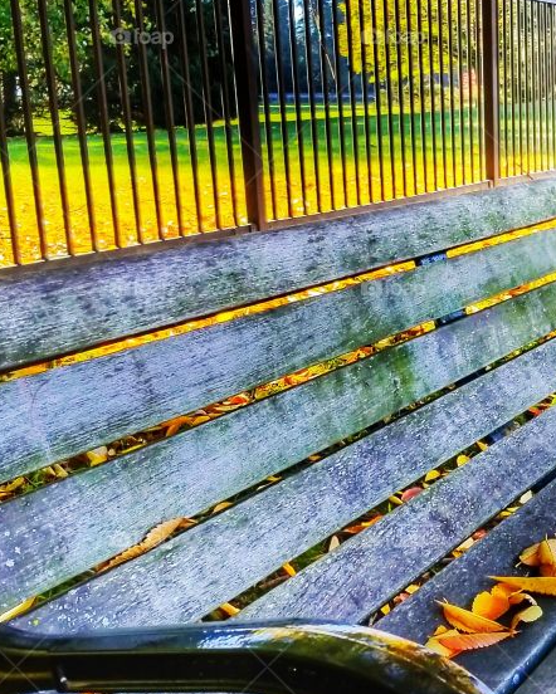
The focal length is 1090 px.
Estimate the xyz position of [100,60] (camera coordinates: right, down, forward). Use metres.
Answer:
(-0.72, -1.16, 4.62)

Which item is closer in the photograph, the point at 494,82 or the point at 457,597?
the point at 457,597

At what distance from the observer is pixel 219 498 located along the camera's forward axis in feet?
5.28

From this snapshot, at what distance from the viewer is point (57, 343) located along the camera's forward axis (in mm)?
1476

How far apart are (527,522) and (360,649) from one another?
1.39 m

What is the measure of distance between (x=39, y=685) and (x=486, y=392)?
1500 mm

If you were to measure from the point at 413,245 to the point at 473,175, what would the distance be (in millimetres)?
6651

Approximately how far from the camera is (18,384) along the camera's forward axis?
1382 mm

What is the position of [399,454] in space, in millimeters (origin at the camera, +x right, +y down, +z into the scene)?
(228, 202, 2026)

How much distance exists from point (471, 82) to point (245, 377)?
284 inches

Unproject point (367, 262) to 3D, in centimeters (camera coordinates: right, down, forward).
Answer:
(18, -17, 216)

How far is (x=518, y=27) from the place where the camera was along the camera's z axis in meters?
9.26

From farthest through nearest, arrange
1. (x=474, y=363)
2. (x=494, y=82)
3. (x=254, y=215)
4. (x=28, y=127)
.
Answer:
1. (x=494, y=82)
2. (x=254, y=215)
3. (x=28, y=127)
4. (x=474, y=363)

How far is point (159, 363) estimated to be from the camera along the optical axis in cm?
159

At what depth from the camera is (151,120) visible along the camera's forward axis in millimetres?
5487

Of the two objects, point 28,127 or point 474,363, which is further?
point 28,127

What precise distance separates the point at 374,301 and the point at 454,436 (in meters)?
0.34

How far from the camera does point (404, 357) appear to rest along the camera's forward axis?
213 centimetres

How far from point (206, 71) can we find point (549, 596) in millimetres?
4087

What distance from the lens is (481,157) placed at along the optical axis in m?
8.94

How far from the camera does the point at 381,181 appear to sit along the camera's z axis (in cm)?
709

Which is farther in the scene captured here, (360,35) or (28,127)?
(360,35)

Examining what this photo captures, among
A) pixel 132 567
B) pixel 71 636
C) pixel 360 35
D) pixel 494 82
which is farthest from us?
pixel 494 82
